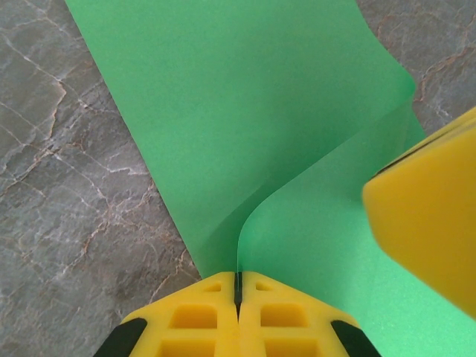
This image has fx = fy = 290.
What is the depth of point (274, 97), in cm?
10.1
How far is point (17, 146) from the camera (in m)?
0.092
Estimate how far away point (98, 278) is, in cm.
9.2
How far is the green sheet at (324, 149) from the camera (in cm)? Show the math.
True size ≈ 9.4 cm
Endpoints: (175, 223), (411, 107)
Size in pixels = √((411 − 175)² + (223 − 107)²) = 263 px
Distance = focal length × true size ÷ size in pixels = 290 × 9.4 ÷ 263 = 10.4 cm
